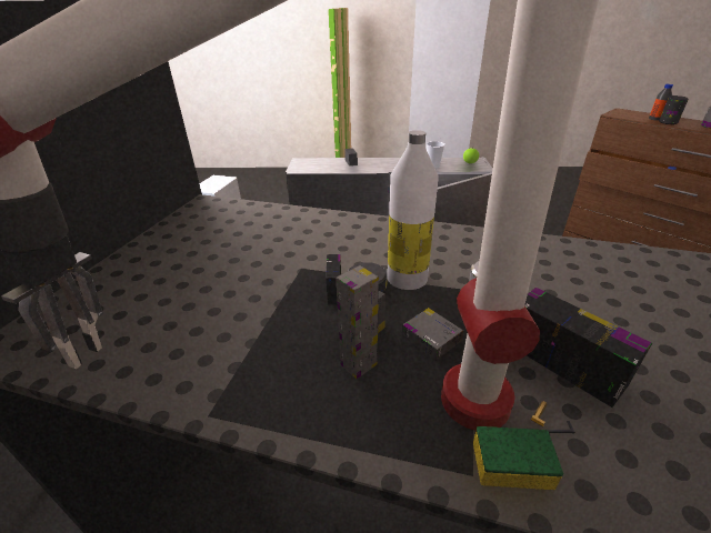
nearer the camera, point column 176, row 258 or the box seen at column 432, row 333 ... the box seen at column 432, row 333
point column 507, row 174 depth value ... 0.375 m
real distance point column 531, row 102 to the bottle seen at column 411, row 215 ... 0.403 m
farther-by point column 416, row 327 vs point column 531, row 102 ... 0.362 m
